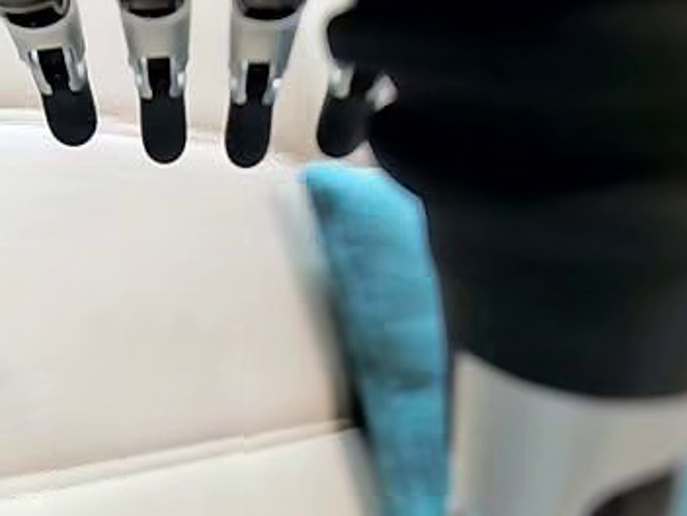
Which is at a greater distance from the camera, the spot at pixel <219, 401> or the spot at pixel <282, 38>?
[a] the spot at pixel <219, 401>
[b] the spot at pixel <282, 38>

a

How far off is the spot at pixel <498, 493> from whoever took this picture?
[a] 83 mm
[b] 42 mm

a

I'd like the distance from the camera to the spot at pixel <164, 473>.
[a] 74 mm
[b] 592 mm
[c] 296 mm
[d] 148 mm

c

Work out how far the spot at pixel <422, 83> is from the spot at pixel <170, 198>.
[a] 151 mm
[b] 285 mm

b

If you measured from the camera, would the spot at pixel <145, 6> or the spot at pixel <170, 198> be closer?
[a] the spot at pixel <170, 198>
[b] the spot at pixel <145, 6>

b

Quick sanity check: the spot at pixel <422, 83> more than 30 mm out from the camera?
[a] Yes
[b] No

a

